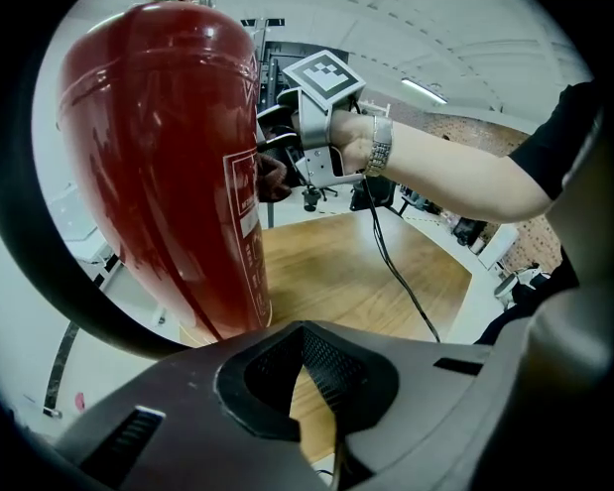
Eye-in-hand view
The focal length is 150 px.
**Please tell me the depth of the spot at pixel (276, 166) as seen from the camera.**
0.164 metres

**How far from the camera would you say the spot at pixel (350, 293) is?**
0.375 metres

**Give the 3D distance separating the spot at pixel (295, 295) and the spot at pixel (350, 293).**
0.144 metres

**Who's farther from the camera here, the spot at pixel (416, 224) or the spot at pixel (295, 295)?**
the spot at pixel (416, 224)

**What's the z-distance of the spot at pixel (281, 148) from the camera?**
0.149 metres

**Is the spot at pixel (251, 190) in excess of 0.06 metres from the lens? Yes or no?**
yes

